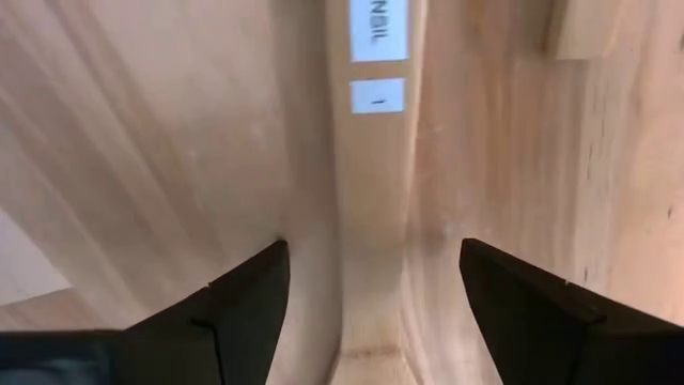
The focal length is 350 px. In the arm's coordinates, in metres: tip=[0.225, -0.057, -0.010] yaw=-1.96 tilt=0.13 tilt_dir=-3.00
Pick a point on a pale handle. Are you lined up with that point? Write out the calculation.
Pale handle: pixel (369, 193)
Going straight down, the gripper lands at: (382, 250)
Offset right in the image ≈ -0.005 m
Offset up in the image ≈ 0.022 m
Image right, in the arm's axes = (cos(yaw), sin(yaw)) = (cos(-1.96), sin(-1.96)) = (-0.379, -0.925)
Image up, in the arm's axes = (-sin(yaw), cos(yaw)) = (0.925, -0.379)
Move = offset right × image right + offset up × image up = -0.005 × (-0.379, -0.925) + 0.022 × (0.925, -0.379) = (0.022, -0.004) m
New position = tip + move = (0.225, -0.057) + (0.022, -0.004) = (0.247, -0.061) m
Length of the move = √(0.022² + (-0.004)²) = 0.022 m
Lined up (within 0.02 m)? 0.022 ≥ 0.02, so no
